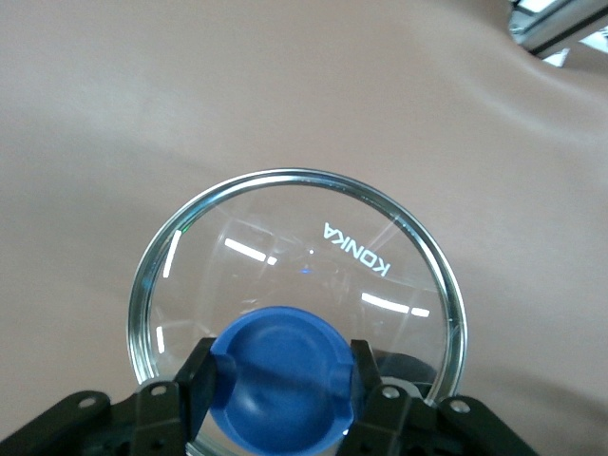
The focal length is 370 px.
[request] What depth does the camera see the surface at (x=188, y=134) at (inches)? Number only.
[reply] 17.5
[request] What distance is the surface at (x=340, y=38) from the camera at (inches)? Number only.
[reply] 17.3
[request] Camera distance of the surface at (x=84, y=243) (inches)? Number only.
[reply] 17.7
